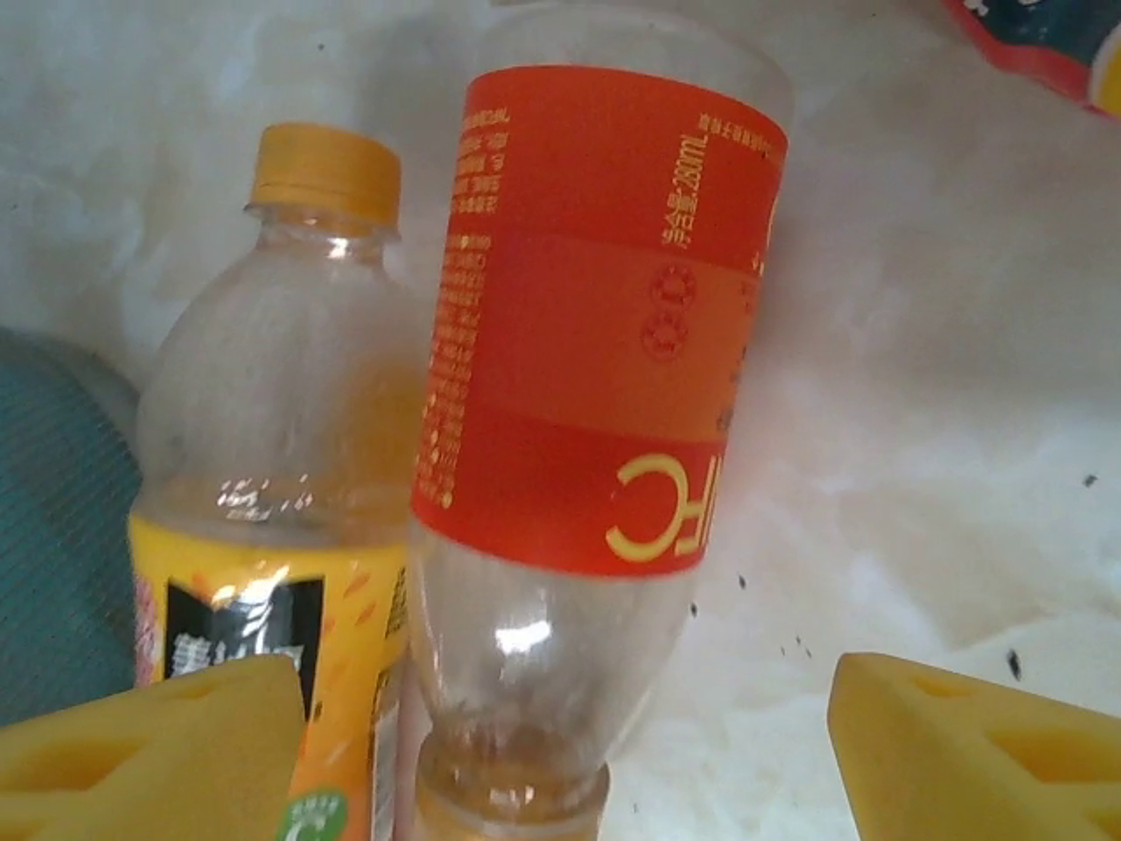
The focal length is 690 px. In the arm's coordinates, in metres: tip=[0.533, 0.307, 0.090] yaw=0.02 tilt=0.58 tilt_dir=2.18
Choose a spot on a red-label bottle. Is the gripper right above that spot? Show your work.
Red-label bottle: at (596, 351)
Where the gripper would land: (612, 641)
Offset right in the image ≈ 0.001 m
Offset up in the image ≈ 0.047 m
Image right, in the arm's axes = (cos(yaw), sin(yaw)) = (cos(0.02), sin(0.02)) = (1.000, 0.020)
Image up, in the arm's axes = (-sin(yaw), cos(yaw)) = (-0.020, 1.000)
Move = offset right × image right + offset up × image up = 0.001 × (1.000, 0.020) + 0.047 × (-0.020, 1.000) = (0.000, 0.047) m
New position = tip + move = (0.533, 0.307) + (0.000, 0.047) = (0.533, 0.354) m
Length of the move = √(0.000² + 0.047²) = 0.047 m
Lined up (within 0.02 m)? 0.047 ≥ 0.02, so no
